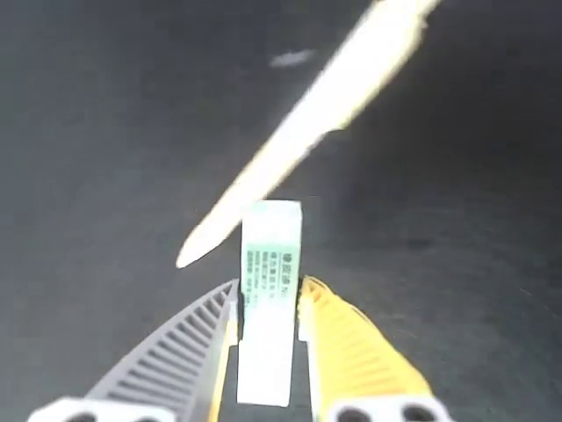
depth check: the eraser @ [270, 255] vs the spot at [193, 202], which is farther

The spot at [193, 202]

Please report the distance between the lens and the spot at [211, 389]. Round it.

4 inches

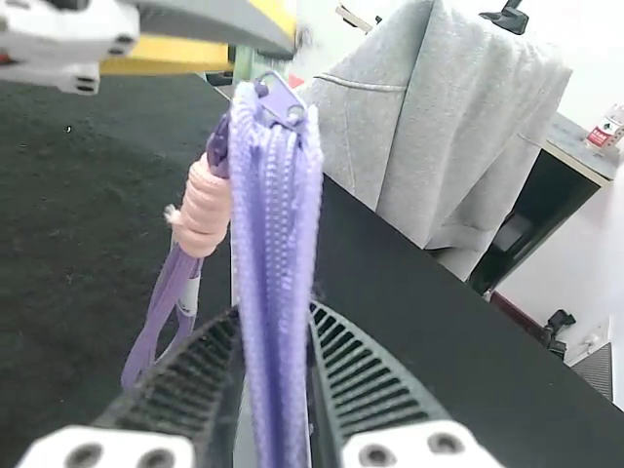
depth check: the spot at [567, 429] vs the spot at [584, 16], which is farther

The spot at [584, 16]

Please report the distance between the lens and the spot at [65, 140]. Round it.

17 inches

